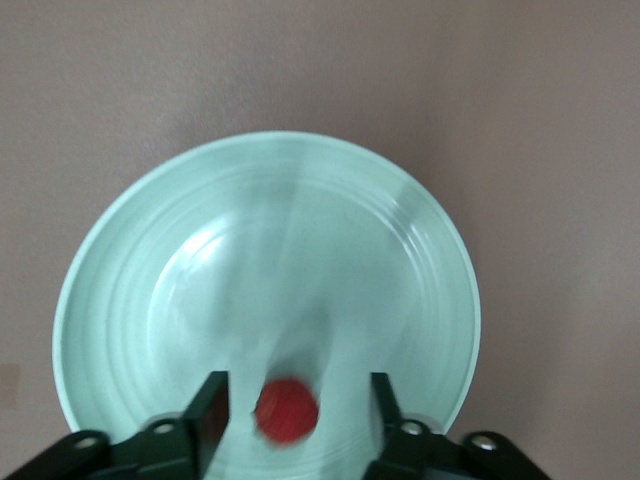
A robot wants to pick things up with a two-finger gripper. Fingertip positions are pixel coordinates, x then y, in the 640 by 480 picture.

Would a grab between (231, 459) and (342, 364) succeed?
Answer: Yes

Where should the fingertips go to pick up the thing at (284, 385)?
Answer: [[270, 453], [301, 364]]

